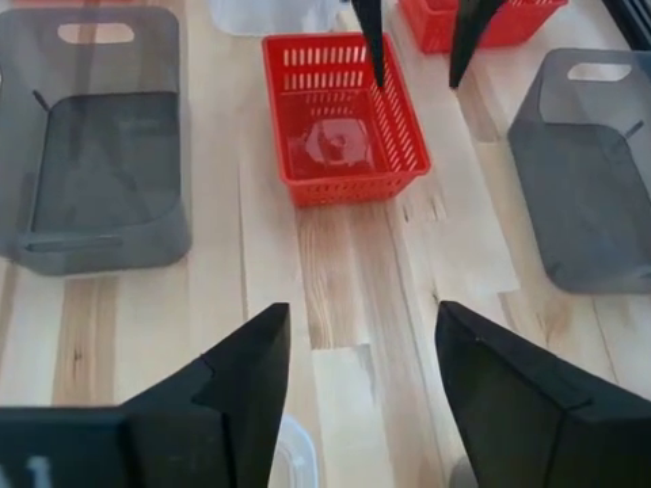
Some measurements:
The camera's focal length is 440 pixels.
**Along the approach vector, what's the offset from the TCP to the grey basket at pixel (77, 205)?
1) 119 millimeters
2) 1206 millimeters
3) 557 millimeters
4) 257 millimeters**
4)

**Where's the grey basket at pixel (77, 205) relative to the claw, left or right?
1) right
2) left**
2)

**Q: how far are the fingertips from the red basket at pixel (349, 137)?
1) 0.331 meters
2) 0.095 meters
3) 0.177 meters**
1)

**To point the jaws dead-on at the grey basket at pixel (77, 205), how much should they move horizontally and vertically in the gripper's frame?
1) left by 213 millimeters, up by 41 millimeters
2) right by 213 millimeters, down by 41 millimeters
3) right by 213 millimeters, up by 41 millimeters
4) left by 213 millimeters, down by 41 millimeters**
4)

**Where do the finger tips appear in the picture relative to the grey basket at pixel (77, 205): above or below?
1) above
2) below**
2)

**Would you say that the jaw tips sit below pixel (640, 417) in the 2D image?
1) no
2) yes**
1)

